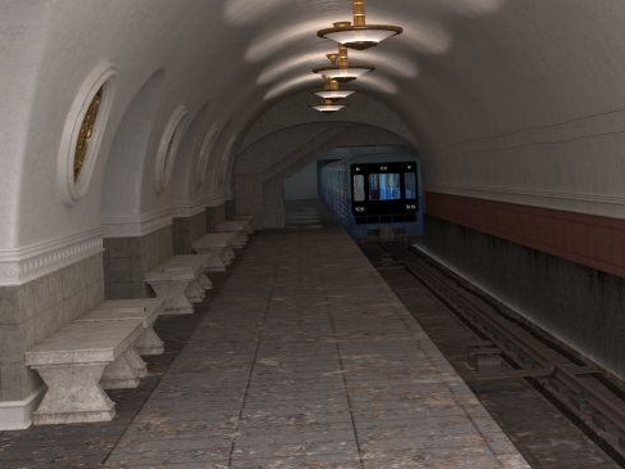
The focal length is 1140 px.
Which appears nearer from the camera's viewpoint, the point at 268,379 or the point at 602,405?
the point at 268,379

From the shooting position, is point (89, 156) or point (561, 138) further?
point (561, 138)

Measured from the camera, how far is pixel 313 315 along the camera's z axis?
1330 centimetres

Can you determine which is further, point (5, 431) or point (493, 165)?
point (493, 165)

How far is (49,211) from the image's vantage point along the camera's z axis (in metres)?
8.88

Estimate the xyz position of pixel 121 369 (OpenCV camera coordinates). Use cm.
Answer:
(-152, 107, 931)

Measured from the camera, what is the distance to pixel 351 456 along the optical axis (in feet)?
22.0

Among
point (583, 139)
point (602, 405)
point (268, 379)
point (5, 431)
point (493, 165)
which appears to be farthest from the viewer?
point (493, 165)

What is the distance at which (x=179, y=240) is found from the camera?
19930 millimetres

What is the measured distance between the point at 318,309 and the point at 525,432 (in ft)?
10.2

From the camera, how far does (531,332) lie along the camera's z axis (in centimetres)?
1766

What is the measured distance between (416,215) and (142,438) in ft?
83.4

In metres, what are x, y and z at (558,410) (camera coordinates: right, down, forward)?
(2.75, 1.96, 12.78)

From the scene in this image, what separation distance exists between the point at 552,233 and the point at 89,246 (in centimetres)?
819

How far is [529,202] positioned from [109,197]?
719 centimetres

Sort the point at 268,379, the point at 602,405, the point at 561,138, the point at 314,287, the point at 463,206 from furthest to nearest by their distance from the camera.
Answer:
the point at 463,206 > the point at 314,287 > the point at 561,138 > the point at 602,405 > the point at 268,379

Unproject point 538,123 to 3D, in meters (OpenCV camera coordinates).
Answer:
(3.24, -1.58, 16.18)

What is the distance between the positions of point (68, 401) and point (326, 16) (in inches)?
396

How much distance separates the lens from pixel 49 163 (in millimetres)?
8683

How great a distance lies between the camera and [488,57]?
53.5ft

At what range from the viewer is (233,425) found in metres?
7.69

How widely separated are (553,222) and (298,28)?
4962mm

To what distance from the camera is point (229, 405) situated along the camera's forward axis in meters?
8.37
